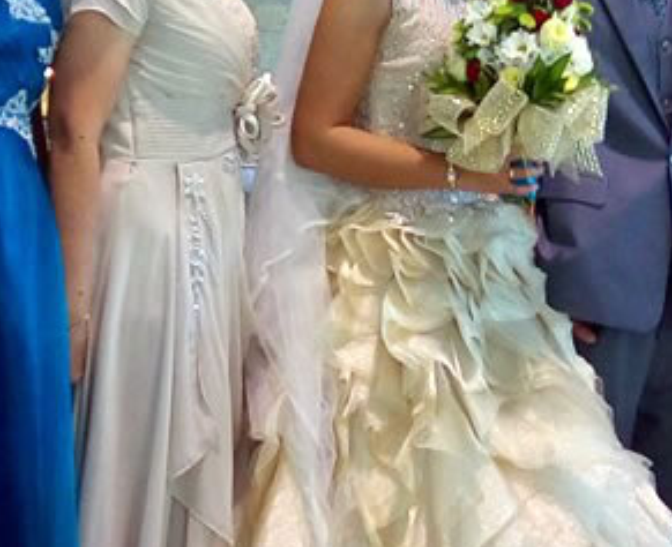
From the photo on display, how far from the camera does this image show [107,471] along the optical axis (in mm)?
2559

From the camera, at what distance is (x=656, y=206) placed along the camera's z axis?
292 centimetres

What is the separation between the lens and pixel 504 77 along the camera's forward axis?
257cm

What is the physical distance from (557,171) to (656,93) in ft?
0.75

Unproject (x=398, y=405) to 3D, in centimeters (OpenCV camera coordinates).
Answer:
(10, 22, 272)

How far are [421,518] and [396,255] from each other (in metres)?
0.44

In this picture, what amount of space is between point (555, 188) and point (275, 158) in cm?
51

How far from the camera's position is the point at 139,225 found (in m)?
2.57

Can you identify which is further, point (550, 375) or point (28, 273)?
point (550, 375)

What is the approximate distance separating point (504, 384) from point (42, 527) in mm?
828

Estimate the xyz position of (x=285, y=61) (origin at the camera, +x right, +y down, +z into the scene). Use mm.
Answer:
(-88, -373, 2931)

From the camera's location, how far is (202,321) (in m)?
2.62

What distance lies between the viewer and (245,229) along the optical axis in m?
2.82

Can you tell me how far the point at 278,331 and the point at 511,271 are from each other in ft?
1.44

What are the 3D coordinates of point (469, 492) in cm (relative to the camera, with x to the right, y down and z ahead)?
(21, 35, 264)

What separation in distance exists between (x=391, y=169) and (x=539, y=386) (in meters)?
0.45

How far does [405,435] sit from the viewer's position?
2709 mm

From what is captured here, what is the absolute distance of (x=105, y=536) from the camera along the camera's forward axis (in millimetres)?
2561

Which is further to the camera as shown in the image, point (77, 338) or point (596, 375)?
point (596, 375)

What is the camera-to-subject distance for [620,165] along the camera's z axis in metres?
2.95
